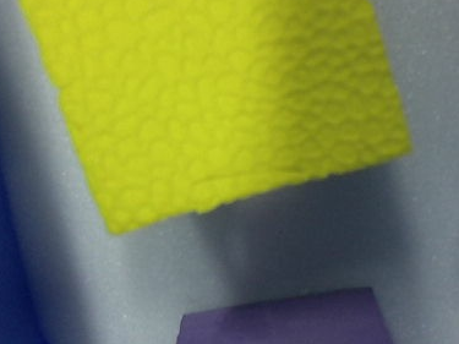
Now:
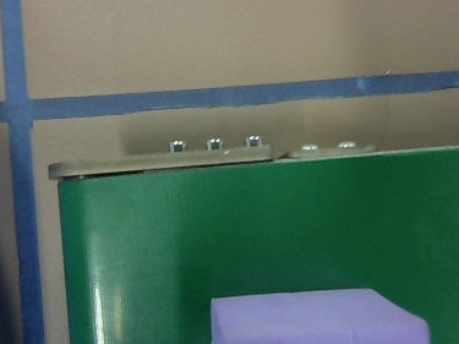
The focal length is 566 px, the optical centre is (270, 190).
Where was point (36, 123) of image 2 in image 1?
out of view
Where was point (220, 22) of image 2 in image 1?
out of view
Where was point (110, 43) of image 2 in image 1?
out of view
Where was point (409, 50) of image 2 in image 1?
out of view
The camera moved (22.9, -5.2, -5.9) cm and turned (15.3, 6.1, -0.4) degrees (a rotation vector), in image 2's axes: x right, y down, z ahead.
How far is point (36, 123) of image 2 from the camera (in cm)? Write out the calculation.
Same point in image 1: out of view, so can't triangulate
Depth ≈ 27.2 cm
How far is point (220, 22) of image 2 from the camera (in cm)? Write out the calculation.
Same point in image 1: out of view, so can't triangulate
Depth ≈ 28.2 cm
